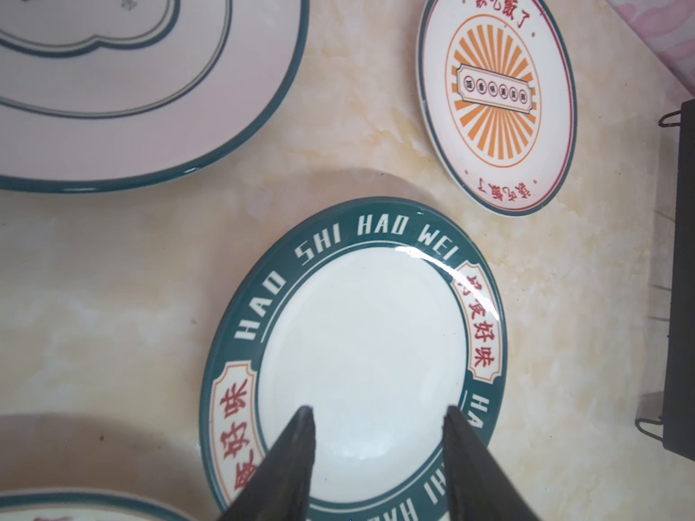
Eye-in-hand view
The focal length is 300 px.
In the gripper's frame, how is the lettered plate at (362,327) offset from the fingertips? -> left 0.007 m, down 0.038 m, forward 0.090 m
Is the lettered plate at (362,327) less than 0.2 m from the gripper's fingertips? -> yes
